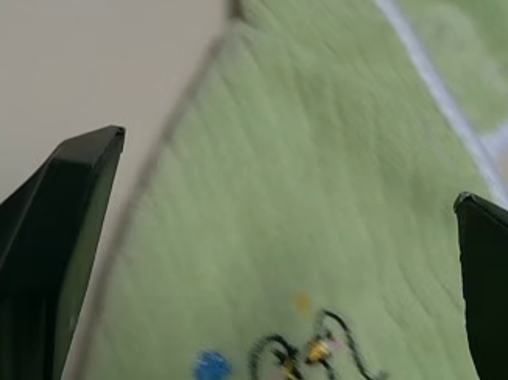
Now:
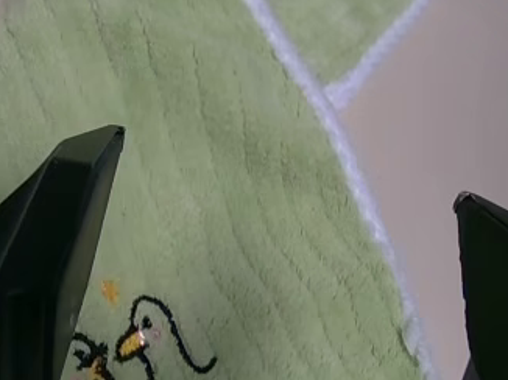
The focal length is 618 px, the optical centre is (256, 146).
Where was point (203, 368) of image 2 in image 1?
[375, 379]
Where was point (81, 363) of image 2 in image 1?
[280, 362]
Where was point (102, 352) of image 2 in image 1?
[293, 355]
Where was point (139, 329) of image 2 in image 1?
[322, 339]
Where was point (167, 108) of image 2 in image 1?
[346, 150]
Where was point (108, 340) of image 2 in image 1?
[298, 345]
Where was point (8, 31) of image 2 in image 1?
[221, 80]
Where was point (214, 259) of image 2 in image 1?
[385, 284]
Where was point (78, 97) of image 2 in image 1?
[276, 137]
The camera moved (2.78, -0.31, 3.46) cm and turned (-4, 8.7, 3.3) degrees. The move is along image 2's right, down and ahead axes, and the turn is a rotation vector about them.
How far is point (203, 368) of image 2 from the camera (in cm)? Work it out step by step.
Same point in image 1: (375, 379)
Lens distortion: small
Corrected for the turn = (375, 379) rotated by (4, -8.7, -3.3) degrees = (290, 323)
Parallax in x = 290 − 203 = 87 px
Pixels from centre = 290 − 256 = 34 px
Depth = (focal length × move right − pixels from centre × move ahead) / parallax = (618 × 2.78 − 34 × 3.46) / 87 = (1718.04 − 117.64) / 87 = 1600.4 / 87 = 18.4 cm
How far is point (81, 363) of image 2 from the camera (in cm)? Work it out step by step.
Same point in image 1: (280, 362)
Lens distortion: small
Corrected for the turn = (280, 362) rotated by (4, -8.7, -3.3) degrees = (197, 316)
Parallax in x = 197 − 81 = 116 px
Pixels from centre = 197 − 256 = -59 px
Depth = (focal length × move right − pixels from centre × move ahead) / parallax = (618 × 2.78 − (-59) × 3.46) / 116 = (1718.04 − (-204.14)) / 116 = 1922.18 / 116 = 16.6 cm
